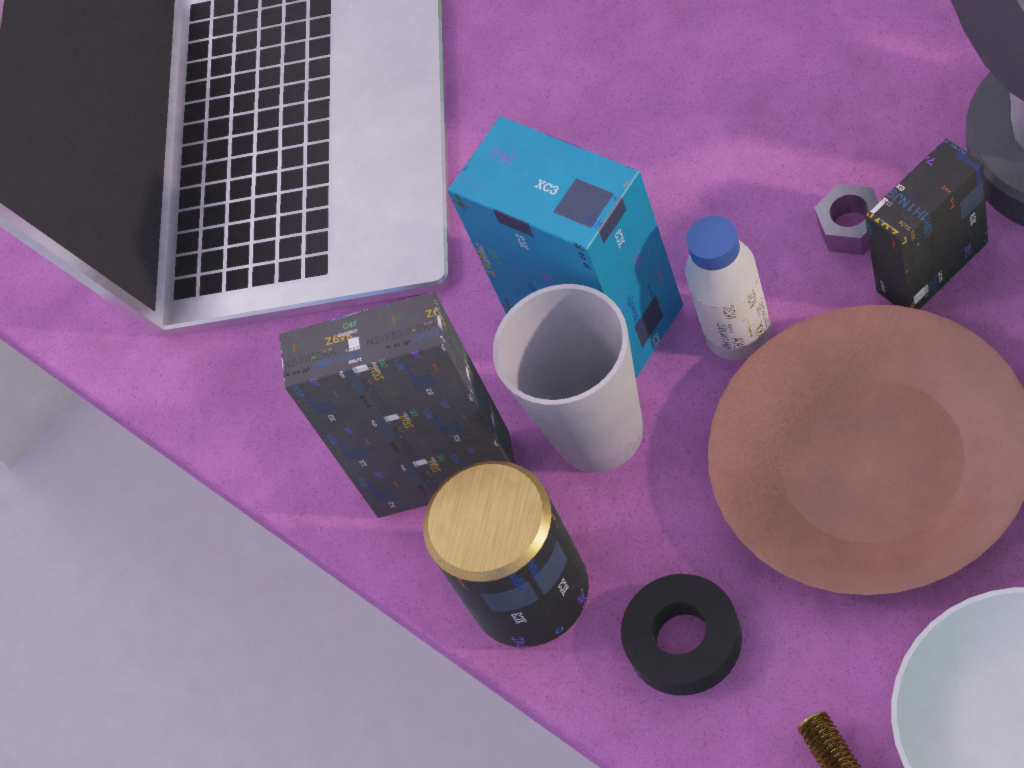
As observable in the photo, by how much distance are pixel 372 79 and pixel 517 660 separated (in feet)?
1.500

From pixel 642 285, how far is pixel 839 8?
0.941ft

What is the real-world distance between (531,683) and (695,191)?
1.157 ft

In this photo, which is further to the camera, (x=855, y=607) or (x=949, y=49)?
(x=949, y=49)

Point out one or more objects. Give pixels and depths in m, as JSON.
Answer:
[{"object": "bottle", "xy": [726, 289], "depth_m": 1.149}, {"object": "box", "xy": [394, 400], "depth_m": 1.107}]

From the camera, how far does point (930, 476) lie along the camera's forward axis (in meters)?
1.145

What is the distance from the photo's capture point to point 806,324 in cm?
119.1

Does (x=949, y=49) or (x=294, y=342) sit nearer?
(x=294, y=342)

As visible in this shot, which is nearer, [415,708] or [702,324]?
[702,324]

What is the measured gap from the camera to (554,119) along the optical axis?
52.91 inches

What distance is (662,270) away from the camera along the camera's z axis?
3.929 ft

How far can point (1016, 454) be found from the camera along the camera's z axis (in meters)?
1.121

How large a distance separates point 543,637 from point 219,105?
0.496 metres

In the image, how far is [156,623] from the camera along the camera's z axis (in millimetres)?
2272

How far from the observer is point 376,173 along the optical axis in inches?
52.90

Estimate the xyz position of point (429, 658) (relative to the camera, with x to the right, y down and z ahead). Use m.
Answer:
(-0.092, 0.306, 2.166)

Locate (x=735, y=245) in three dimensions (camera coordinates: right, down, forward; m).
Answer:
(0.130, -0.081, 1.130)

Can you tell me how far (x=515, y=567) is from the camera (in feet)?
3.497
